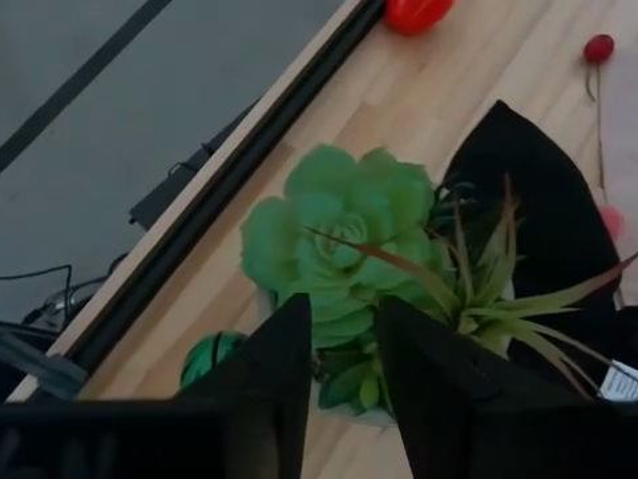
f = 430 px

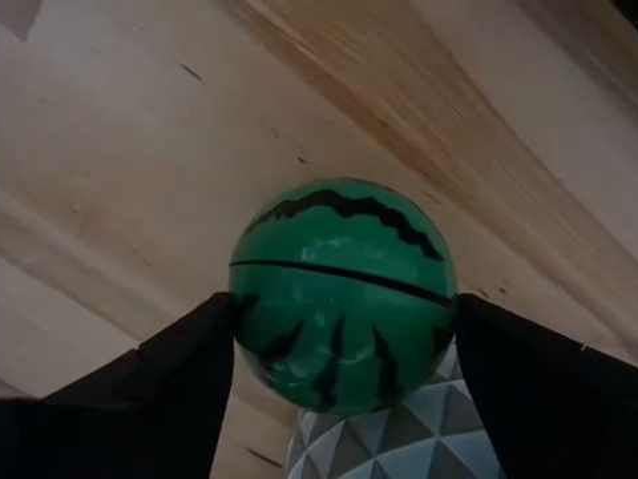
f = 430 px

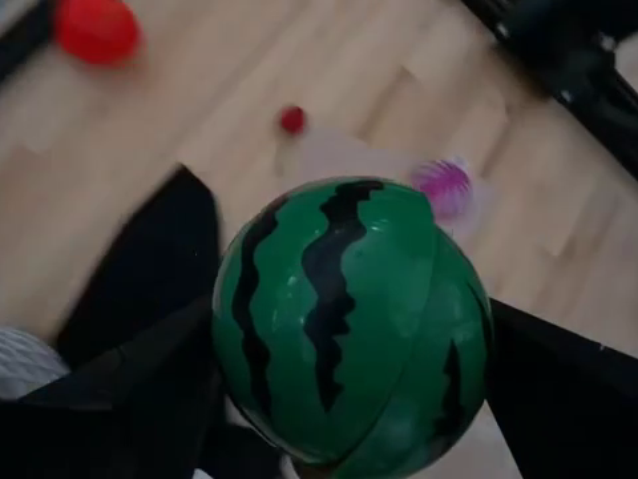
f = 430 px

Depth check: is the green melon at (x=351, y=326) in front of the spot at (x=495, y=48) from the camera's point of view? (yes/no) Yes
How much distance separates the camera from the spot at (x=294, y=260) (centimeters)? 7.9 cm
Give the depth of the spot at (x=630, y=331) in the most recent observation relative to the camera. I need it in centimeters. 53.1 cm
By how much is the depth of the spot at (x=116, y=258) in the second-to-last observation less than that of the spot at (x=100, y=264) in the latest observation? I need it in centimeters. 18.8 cm
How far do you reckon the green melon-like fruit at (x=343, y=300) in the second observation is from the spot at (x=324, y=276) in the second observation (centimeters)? 0.7 cm
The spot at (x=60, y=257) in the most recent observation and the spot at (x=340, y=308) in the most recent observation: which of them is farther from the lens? The spot at (x=60, y=257) in the most recent observation
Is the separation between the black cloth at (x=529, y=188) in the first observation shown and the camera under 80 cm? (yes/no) Yes
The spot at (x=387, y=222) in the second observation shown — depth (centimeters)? 9.8 cm
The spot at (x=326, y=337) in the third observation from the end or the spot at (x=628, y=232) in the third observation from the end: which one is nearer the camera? The spot at (x=326, y=337) in the third observation from the end
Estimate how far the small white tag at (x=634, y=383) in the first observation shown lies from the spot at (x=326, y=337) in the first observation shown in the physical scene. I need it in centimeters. 21.6 cm
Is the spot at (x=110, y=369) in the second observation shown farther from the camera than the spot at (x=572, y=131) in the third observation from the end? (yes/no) No
